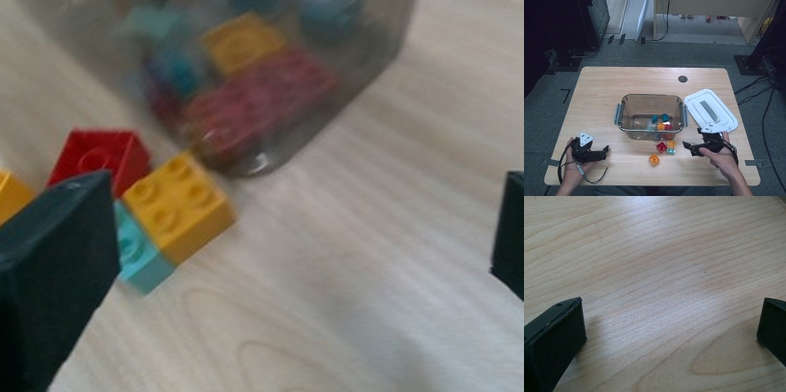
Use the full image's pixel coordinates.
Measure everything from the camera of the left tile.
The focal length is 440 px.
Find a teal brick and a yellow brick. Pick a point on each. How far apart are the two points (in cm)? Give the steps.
Teal brick: pixel (140, 258), depth ≈ 15.9 cm
Yellow brick: pixel (178, 202), depth ≈ 16.7 cm
Offset across the image ≈ 2.3 cm
Depth offset = 16.7 − 15.9 = 0.8 cm
Straight-line distance = √(offset across the image² + depth offset²) = √(2.3² + 0.8²) = 2.4 cm
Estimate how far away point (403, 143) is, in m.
0.190
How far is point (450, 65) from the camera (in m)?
0.210
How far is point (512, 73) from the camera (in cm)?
20.2
